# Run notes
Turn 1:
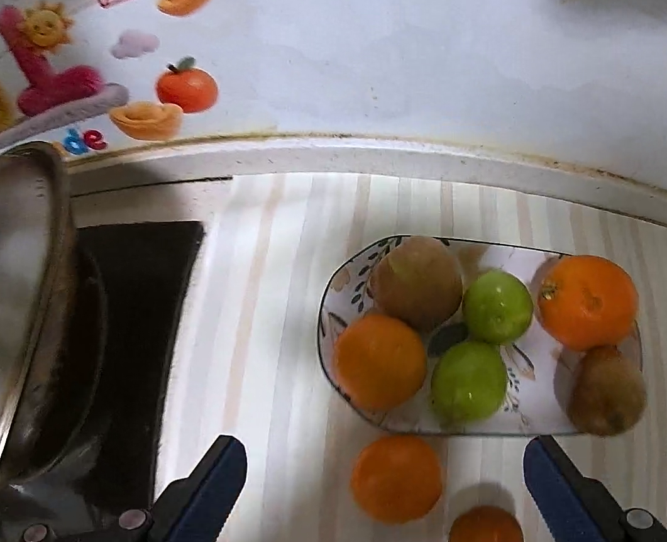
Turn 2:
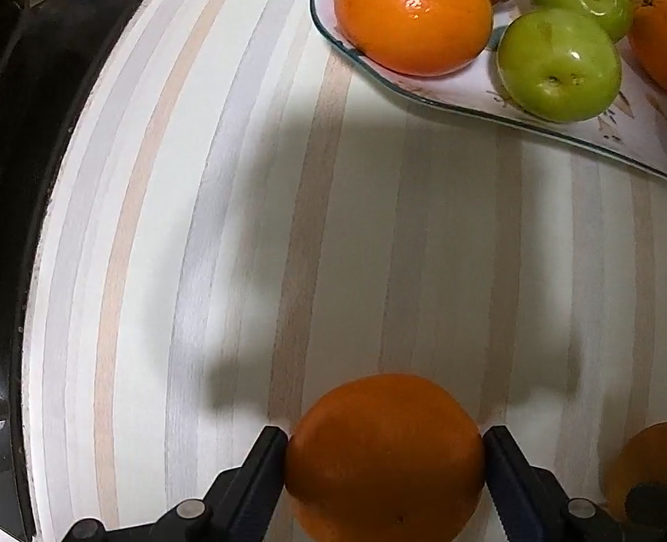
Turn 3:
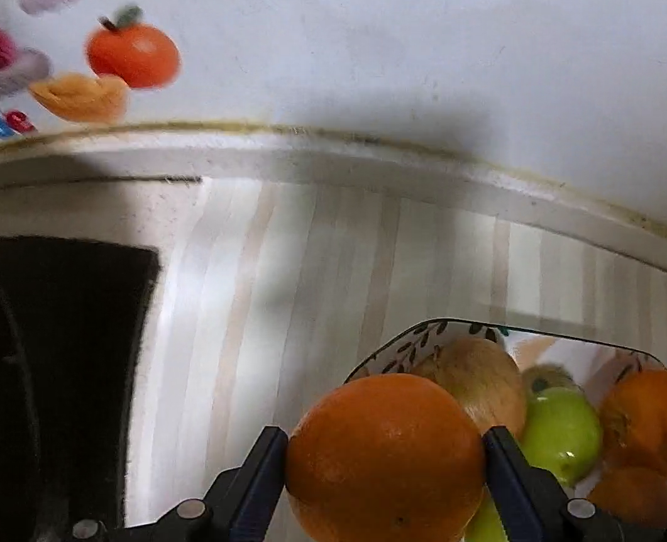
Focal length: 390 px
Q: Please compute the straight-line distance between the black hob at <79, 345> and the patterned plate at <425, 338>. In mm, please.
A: 233 mm
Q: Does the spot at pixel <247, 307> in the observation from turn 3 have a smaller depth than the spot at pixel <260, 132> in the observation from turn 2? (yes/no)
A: No
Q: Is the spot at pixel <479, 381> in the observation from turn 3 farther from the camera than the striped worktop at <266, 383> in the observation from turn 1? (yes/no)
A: No
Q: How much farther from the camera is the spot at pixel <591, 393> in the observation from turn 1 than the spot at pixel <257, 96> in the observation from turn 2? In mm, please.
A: 38 mm
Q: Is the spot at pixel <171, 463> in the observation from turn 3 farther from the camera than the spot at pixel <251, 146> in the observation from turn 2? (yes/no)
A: Yes
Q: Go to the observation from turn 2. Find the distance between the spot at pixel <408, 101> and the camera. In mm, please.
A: 160 mm
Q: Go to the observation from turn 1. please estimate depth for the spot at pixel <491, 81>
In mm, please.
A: 264 mm
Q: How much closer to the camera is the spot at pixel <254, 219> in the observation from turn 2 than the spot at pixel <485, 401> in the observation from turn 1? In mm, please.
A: 70 mm
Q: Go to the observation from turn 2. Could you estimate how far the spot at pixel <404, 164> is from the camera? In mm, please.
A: 153 mm
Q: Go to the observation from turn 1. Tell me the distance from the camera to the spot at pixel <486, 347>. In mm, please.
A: 240 mm
